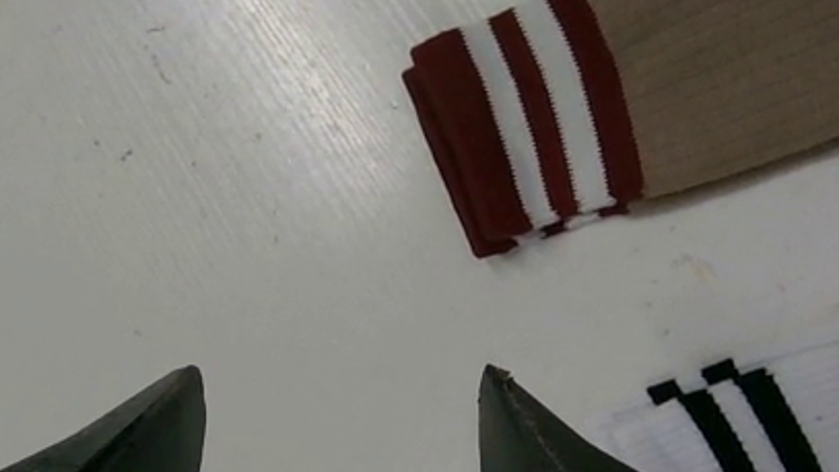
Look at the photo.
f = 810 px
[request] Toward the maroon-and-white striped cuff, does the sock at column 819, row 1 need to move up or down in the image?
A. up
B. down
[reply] B
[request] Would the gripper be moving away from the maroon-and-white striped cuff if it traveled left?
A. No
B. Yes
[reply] B
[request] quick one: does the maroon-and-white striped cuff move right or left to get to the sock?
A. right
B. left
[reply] A
